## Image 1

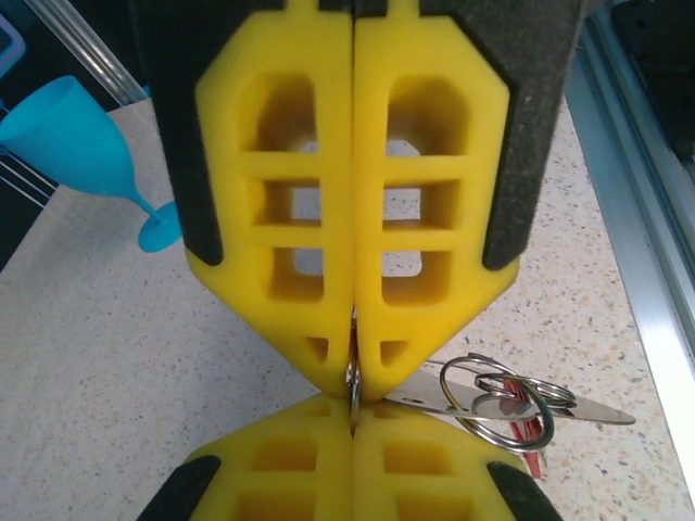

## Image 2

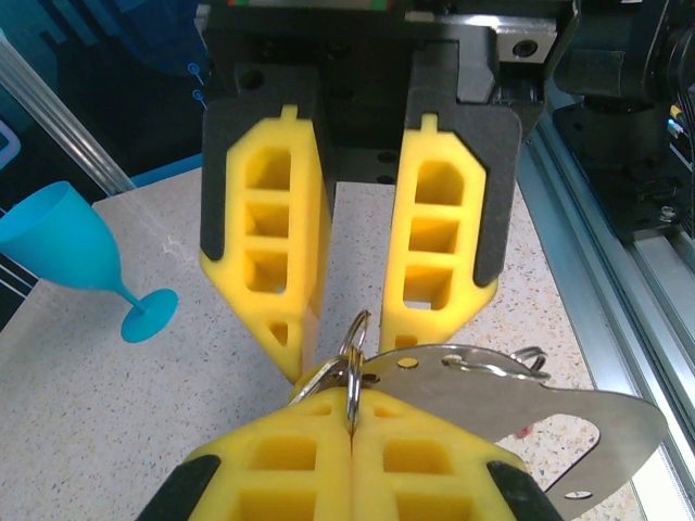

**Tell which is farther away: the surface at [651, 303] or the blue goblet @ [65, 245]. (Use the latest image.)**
The blue goblet @ [65, 245]

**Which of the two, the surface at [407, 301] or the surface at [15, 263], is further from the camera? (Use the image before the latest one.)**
The surface at [15, 263]

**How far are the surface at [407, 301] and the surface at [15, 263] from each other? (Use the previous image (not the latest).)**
68 centimeters

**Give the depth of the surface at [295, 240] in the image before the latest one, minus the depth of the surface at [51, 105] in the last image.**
-64 centimeters

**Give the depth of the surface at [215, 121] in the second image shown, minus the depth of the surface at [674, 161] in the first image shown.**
-20 centimeters

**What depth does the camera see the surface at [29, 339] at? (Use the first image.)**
46 centimeters

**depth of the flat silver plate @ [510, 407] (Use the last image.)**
10 centimeters

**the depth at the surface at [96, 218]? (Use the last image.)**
40 centimeters

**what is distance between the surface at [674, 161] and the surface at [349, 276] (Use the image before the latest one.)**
33 centimeters

